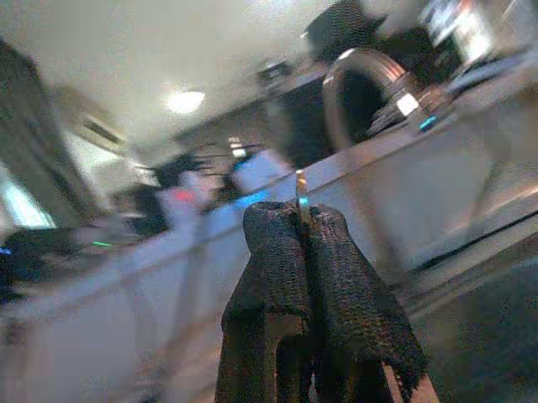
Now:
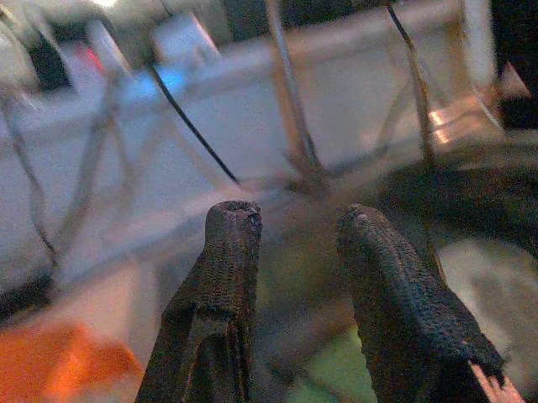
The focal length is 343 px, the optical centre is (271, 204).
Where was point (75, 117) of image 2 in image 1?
[173, 252]
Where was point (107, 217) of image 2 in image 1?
[205, 341]
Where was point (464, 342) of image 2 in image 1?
on the gripper
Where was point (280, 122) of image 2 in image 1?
[360, 225]
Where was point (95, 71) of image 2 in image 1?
[188, 207]
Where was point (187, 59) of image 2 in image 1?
[264, 185]
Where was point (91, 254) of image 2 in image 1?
[193, 378]
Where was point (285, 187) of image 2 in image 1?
hidden
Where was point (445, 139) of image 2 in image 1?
out of view
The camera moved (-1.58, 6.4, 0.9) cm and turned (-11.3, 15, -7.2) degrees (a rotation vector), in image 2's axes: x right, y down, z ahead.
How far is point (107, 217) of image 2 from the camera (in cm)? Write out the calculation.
Match in image 1: (205, 341)
Lens distortion: small
Without the rotation = (205, 341) rotated by (11.3, -15, 7.2) degrees = (98, 261)
Disparity in y = 261 − 217 = 44 px
Pixels from centre = 261 − 204 = 57 px
Depth = (focal length × move down − pixels from centre × move ahead) / disparity = (343 × 6.4 − 57 × 0.9) / 44 = (2195.2 − 51.3) / 44 = 2143.9 / 44 = 48.7 cm
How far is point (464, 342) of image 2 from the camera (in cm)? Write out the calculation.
Match in image 1: it moves with the camera, so can't triangulate
Depth by eye ≈ 5.7 cm
